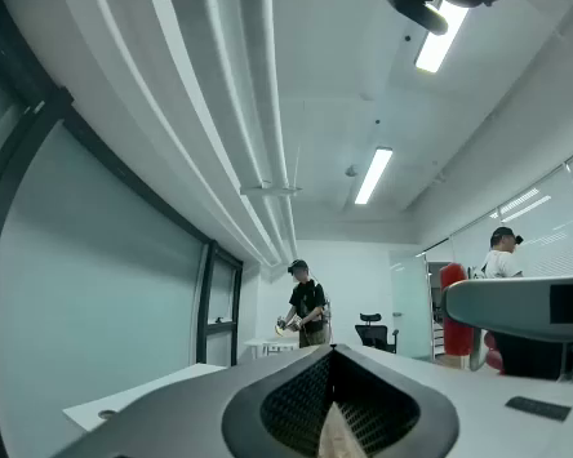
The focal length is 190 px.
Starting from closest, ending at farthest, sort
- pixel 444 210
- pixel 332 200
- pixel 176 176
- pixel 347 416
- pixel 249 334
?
pixel 347 416 < pixel 176 176 < pixel 249 334 < pixel 444 210 < pixel 332 200

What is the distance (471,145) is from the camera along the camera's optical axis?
80.21 inches

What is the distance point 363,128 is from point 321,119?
0.544 meters

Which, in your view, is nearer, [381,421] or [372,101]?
[381,421]

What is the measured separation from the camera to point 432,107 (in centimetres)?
175.1

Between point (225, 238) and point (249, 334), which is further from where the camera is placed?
point (249, 334)

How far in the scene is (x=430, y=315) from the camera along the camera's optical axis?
2941 mm

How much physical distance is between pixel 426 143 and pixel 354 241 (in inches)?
88.63

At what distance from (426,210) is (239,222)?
11.660 ft

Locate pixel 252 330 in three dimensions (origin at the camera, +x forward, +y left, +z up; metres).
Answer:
(2.432, 0.501, -1.340)

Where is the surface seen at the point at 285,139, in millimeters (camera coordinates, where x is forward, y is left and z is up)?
(2559, 38, 1186)

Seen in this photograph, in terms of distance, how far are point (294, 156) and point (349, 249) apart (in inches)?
81.11

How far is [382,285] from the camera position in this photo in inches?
131.65

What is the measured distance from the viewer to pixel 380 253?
11.897ft

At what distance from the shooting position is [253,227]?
218.5 cm

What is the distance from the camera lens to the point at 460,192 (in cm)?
237.5

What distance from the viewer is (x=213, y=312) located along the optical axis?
2.053 metres

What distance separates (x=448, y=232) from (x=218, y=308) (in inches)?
147.59

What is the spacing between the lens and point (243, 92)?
1.715 metres

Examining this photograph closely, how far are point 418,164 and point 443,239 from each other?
145.8 centimetres

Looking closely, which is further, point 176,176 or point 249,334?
point 249,334

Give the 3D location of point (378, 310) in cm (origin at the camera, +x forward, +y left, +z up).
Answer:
(315.8, -169.2, -152.6)

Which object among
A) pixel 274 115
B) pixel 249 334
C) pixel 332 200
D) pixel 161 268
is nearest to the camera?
pixel 274 115
